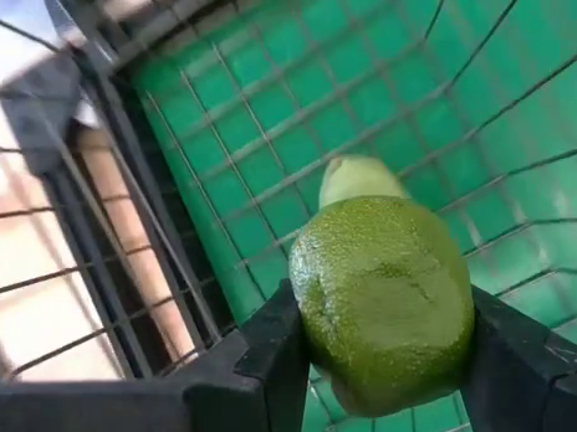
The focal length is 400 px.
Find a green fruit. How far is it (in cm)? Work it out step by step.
Position in the image: (381, 304)
Endpoints: (358, 198), (414, 405)
Span in pixels = sqrt((414 - 358)^2 + (405 - 198)^2) = 214 px
Actual span: about 4.5 cm
Depth = focal length * actual span / span in pixels = 400 * 4.5 / 214 = 8.4 cm
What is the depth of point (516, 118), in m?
0.215
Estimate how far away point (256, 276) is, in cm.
25.5
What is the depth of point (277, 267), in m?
0.252
